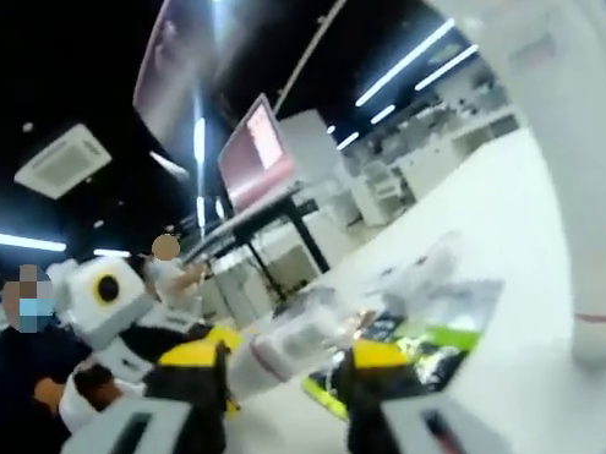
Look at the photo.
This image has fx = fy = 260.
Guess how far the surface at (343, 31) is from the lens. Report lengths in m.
2.748 metres
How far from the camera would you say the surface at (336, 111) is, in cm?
493.4 centimetres
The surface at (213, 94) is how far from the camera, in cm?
61.2 centimetres
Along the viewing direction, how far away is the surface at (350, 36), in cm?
291.4 centimetres
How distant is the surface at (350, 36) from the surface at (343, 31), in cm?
22.2 centimetres
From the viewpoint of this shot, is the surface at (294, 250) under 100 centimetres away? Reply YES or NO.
NO
